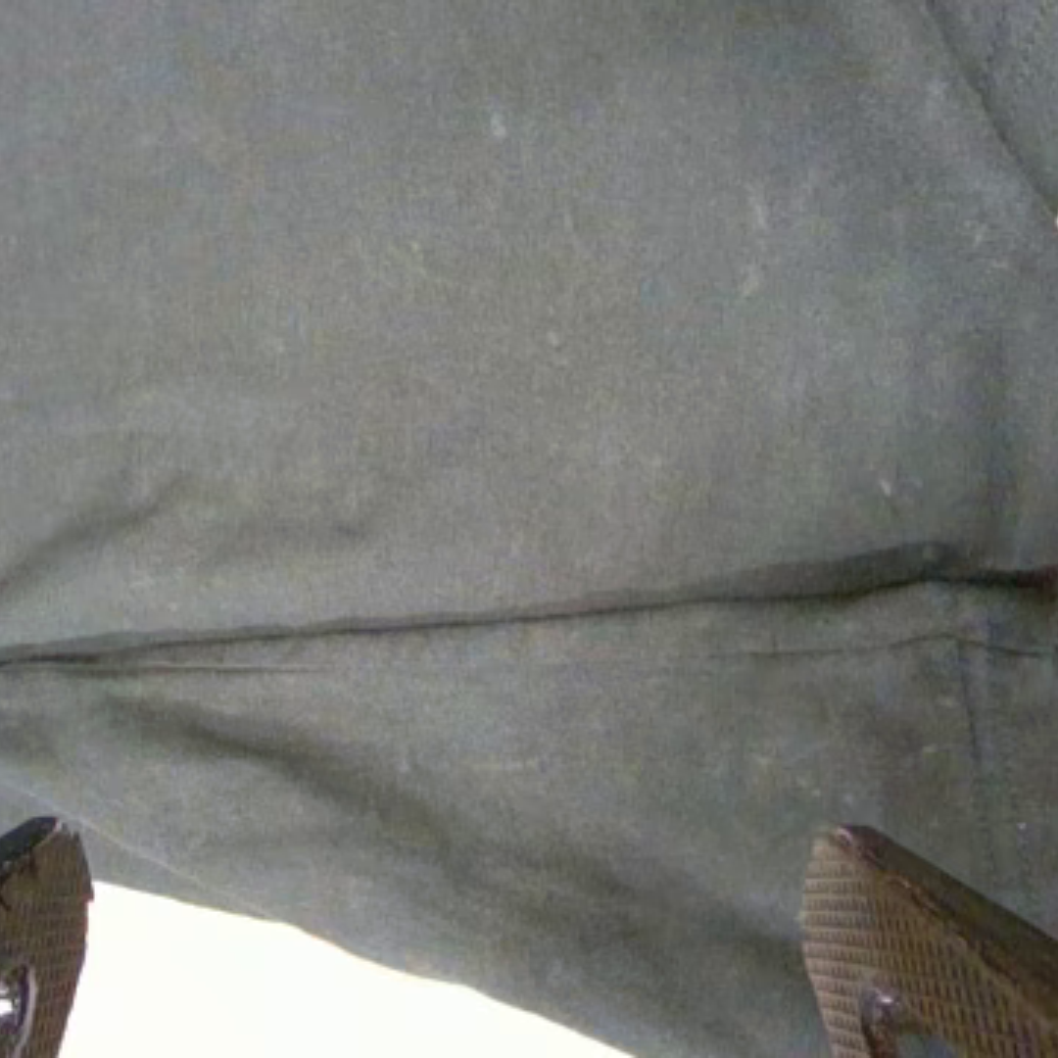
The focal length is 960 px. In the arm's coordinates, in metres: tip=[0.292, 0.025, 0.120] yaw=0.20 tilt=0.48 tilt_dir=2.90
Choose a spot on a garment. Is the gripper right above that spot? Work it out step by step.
Garment: at (409, 451)
Spot straight below the gripper: (701, 562)
Error right in the picture ≈ -0.073 m
Error up in the picture ≈ 0.020 m
Picture right, in the arm's axes = (cos(yaw), sin(yaw)) = (cos(0.20), sin(0.20)) = (0.980, 0.199)
Picture up, in the arm's axes = (-sin(yaw), cos(yaw)) = (-0.199, 0.980)
Move = error right × picture right + error up × picture up = -0.073 × (0.980, 0.199) + 0.020 × (-0.199, 0.980) = (-0.076, 0.005) m
New position = tip + move = (0.292, 0.025) + (-0.076, 0.005) = (0.216, 0.030) m
Distance to move = √((-0.076)² + 0.005²) = 0.076 m
Lined up (within 0.02 m)? 0.076 ≥ 0.02, so no
